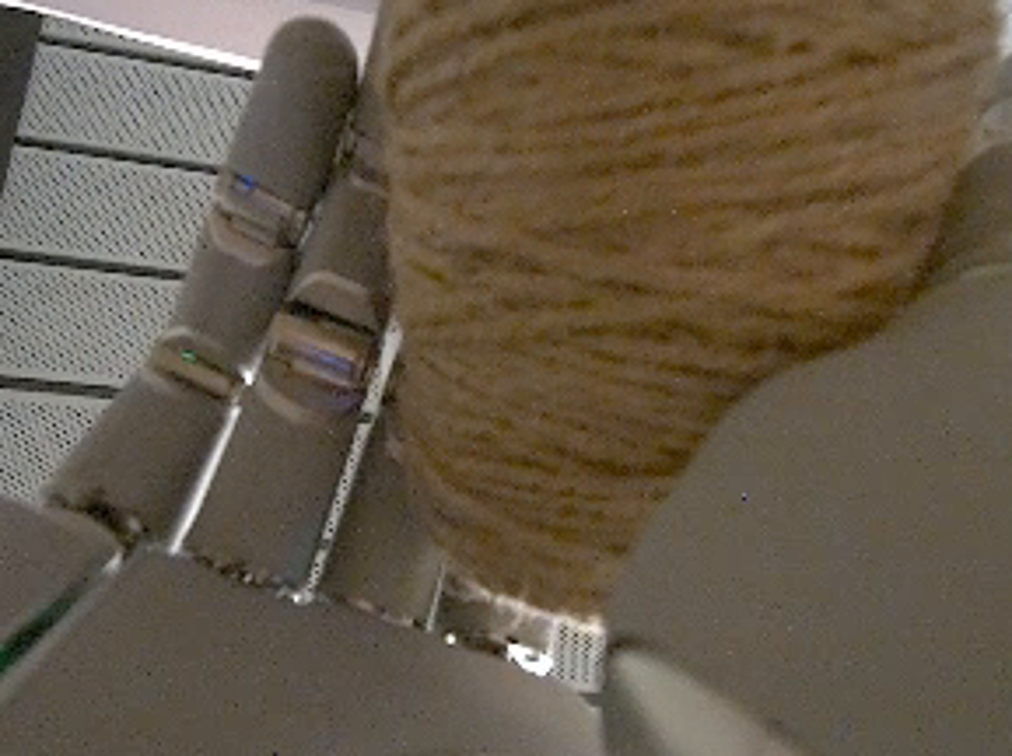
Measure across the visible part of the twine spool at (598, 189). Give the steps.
True span ≈ 5.1 cm
Endpoints: (397, 189), (947, 189)
Span in pixels = 947 - 397 = 550 px
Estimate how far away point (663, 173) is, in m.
0.067
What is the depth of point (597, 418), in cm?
7.5
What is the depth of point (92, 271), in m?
1.257
